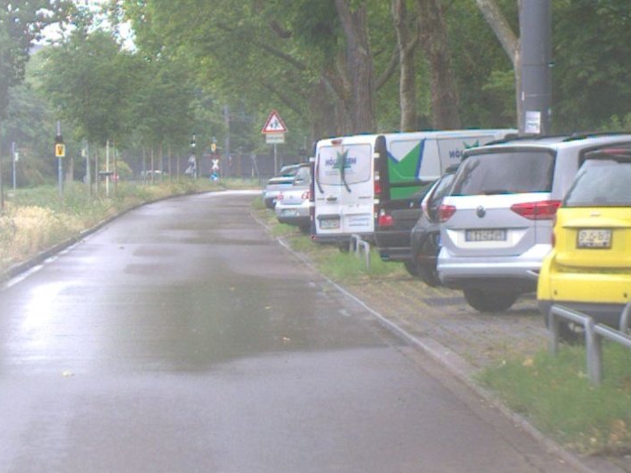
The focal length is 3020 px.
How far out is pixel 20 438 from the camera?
1624 cm

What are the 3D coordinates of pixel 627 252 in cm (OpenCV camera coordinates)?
(226, 12, 2207)

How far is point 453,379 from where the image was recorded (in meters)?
20.2

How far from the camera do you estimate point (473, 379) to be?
20.2m

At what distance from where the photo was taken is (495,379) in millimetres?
19727

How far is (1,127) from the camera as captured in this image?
47.5 metres

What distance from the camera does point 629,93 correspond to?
67.4m

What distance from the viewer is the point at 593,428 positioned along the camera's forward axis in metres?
15.5

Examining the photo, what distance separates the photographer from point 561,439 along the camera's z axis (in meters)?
16.0

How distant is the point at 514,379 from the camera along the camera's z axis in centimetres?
1912

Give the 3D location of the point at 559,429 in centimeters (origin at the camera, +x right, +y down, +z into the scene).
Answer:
(128, 100, 1596)

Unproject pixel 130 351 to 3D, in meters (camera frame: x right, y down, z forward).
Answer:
(-1.44, 0.89, 23.53)
